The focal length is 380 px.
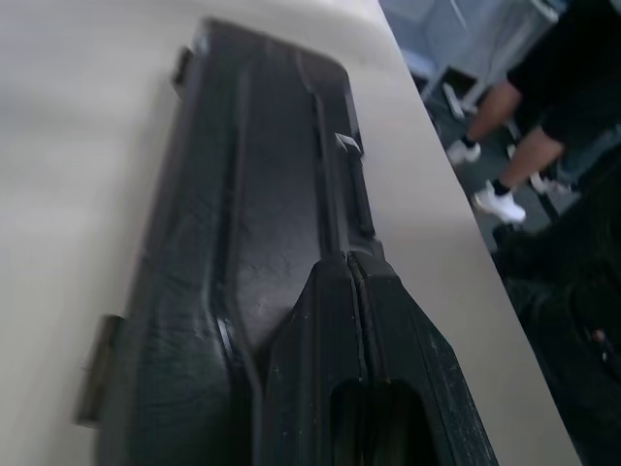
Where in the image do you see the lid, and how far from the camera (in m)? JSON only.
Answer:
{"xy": [261, 194], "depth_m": 0.125}

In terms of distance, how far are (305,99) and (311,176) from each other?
49 mm

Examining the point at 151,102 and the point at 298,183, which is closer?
the point at 298,183

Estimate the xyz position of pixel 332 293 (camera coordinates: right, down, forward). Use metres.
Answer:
(0.004, 0.011, 0.069)

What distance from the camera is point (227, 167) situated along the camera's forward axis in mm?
126

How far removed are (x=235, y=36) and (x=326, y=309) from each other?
0.159m

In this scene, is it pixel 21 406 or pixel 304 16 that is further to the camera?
pixel 304 16

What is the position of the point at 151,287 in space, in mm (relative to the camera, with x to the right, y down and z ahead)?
(-40, 13, 96)

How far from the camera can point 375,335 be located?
0.200 feet

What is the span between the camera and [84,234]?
127 millimetres

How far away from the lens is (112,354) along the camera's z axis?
0.315 ft

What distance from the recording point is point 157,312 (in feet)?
0.305

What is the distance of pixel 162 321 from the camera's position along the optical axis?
0.092 metres

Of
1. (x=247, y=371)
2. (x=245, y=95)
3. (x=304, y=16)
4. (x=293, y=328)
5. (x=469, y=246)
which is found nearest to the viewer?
(x=293, y=328)

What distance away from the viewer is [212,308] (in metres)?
0.098

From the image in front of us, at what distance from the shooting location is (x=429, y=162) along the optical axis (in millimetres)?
252

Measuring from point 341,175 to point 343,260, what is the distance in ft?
0.237
